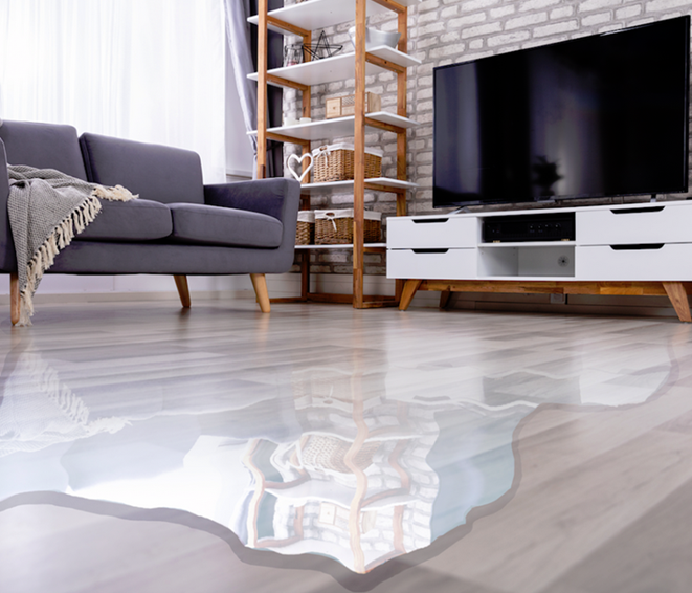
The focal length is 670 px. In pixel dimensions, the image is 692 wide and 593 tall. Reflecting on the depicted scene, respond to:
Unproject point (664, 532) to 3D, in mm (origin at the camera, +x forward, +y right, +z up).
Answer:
(494, 236, -175)

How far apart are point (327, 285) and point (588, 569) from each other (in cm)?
395

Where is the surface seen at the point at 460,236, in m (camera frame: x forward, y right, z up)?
(3.23, 0.55, 0.29)

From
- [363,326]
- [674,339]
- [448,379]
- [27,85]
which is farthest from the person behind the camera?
[27,85]

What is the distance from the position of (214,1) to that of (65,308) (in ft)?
7.71

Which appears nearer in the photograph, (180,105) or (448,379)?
(448,379)

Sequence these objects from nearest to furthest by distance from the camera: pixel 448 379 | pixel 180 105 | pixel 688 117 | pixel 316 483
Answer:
pixel 316 483 → pixel 448 379 → pixel 688 117 → pixel 180 105

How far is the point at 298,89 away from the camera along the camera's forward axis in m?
4.39

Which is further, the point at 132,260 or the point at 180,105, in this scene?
the point at 180,105

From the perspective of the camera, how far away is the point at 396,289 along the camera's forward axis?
386 cm

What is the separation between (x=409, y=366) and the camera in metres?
1.38

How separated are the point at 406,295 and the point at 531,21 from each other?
1.62m

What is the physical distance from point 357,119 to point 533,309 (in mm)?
1372

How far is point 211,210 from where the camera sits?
2.76m

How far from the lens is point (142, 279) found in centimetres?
421

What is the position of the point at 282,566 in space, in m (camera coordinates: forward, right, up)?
(0.43, -0.04, -0.18)

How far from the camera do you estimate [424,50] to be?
394cm

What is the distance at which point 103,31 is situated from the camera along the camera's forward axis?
3.89m

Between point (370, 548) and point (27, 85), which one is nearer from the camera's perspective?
point (370, 548)

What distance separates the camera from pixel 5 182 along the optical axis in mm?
2169

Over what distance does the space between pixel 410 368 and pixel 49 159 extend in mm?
2248

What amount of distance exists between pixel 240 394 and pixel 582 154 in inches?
101

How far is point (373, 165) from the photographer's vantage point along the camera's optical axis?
12.3 ft
